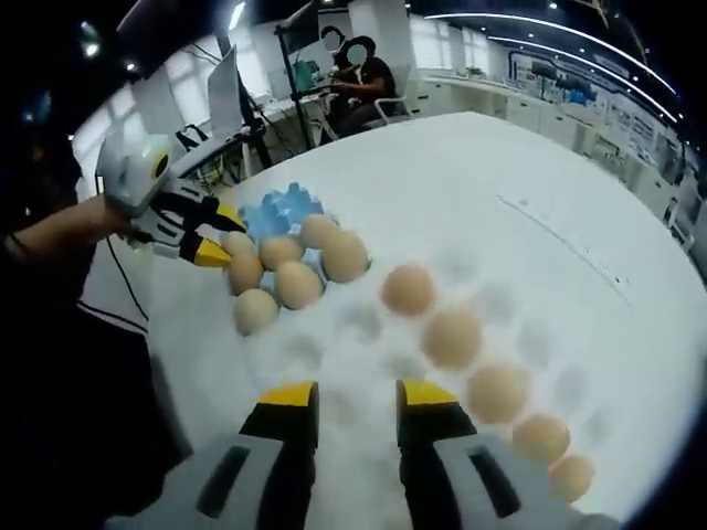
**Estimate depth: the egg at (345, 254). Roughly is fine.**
The camera is separated from the egg at (345, 254) by 8 inches.

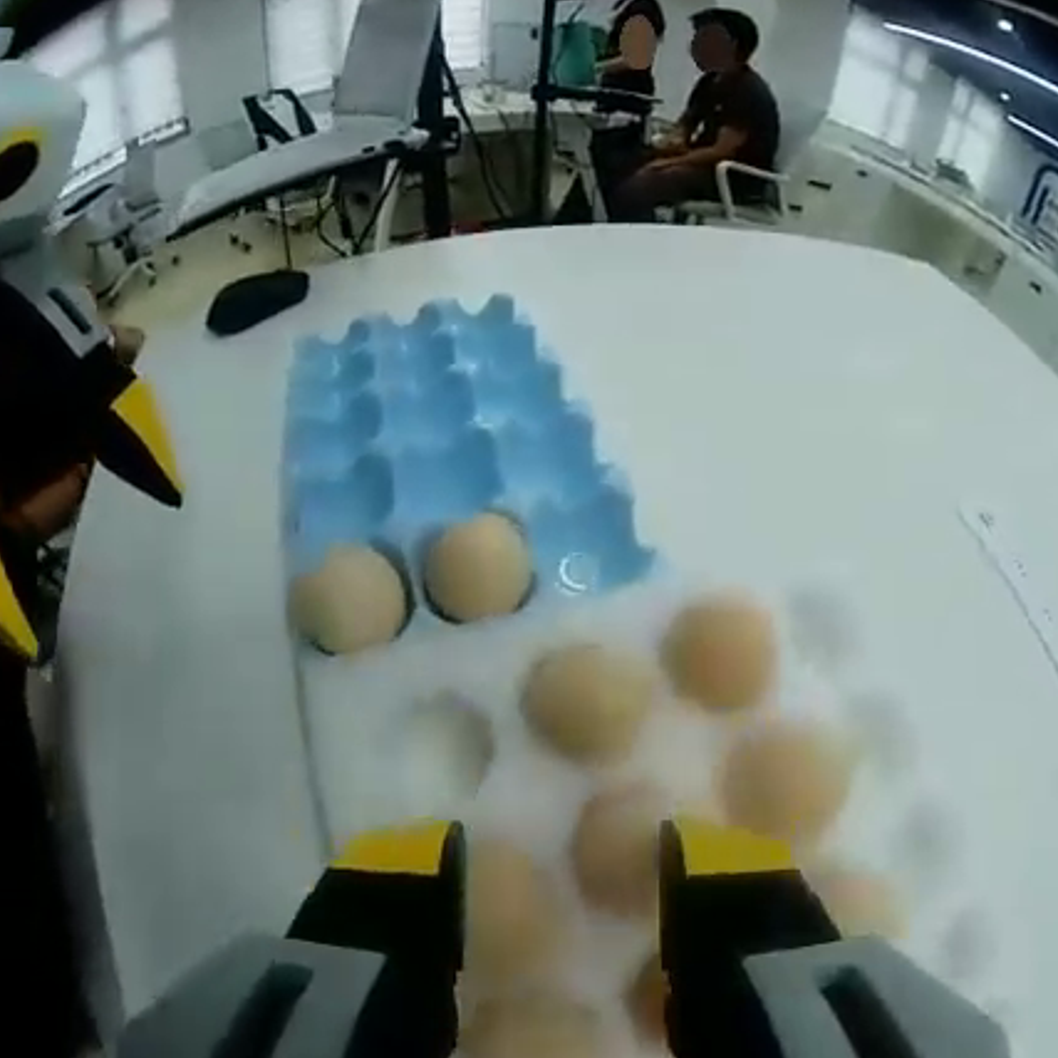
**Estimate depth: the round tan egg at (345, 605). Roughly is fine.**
The camera is separated from the round tan egg at (345, 605) by 7 inches.

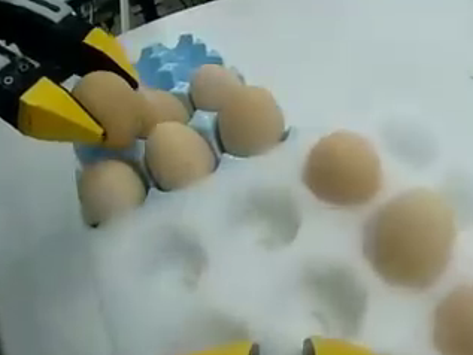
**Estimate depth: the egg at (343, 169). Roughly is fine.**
The camera is separated from the egg at (343, 169) by 6 inches.

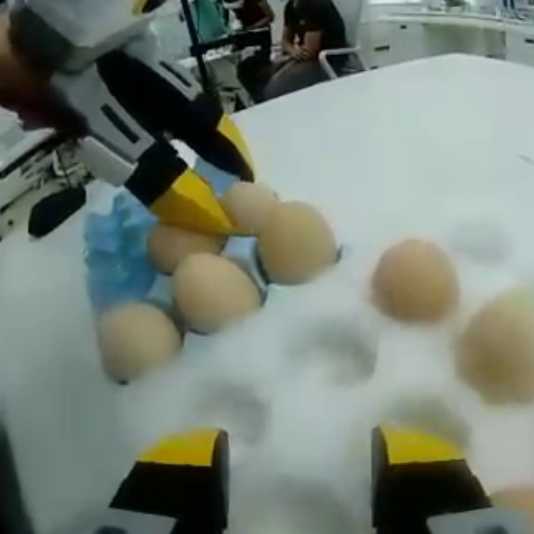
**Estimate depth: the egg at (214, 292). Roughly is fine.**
The camera is separated from the egg at (214, 292) by 6 inches.

